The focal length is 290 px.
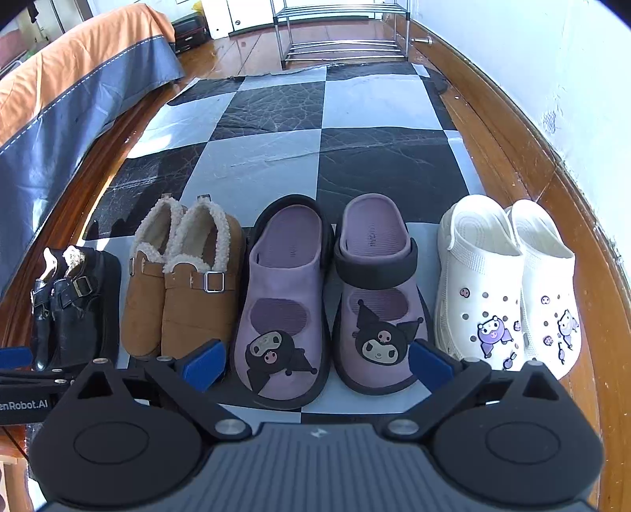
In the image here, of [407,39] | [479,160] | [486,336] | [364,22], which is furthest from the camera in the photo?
[364,22]

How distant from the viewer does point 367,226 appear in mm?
389

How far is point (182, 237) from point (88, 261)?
0.212 m

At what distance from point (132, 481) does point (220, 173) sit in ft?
1.996

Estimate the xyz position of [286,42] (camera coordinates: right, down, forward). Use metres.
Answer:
(-0.133, -1.011, 1.000)

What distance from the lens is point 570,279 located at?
0.281m

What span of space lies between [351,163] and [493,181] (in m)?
0.292

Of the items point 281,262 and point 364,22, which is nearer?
point 281,262

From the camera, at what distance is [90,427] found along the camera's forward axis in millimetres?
44

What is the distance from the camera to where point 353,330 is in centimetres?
32.5

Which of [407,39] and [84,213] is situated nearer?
[84,213]

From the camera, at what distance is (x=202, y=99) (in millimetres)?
776

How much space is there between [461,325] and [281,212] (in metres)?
0.273

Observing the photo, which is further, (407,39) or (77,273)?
(407,39)

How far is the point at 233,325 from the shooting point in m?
0.374

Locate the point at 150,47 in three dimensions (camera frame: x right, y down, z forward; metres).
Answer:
(-0.579, -0.779, 0.665)

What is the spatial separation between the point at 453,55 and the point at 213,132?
0.690 m

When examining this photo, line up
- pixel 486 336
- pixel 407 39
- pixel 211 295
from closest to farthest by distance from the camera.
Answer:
pixel 486 336 < pixel 211 295 < pixel 407 39

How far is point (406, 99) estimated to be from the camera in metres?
0.637

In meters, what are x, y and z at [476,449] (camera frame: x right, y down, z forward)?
(0.032, 0.036, 0.044)

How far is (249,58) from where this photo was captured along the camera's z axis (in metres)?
0.945

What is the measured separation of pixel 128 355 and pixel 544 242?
68.0cm

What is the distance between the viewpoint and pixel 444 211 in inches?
18.23
